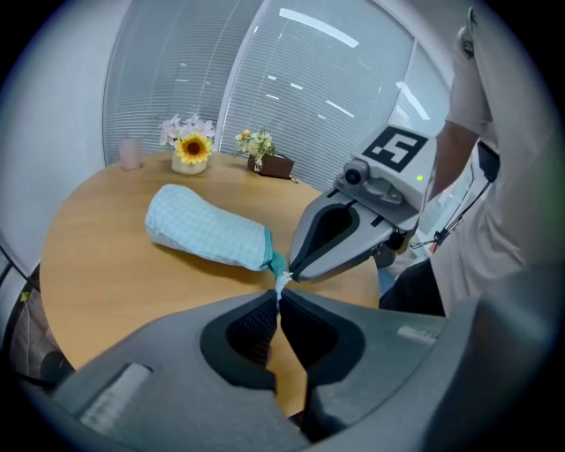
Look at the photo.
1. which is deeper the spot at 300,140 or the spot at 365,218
the spot at 300,140
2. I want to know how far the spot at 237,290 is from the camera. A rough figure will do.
7 inches
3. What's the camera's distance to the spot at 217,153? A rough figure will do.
29 inches
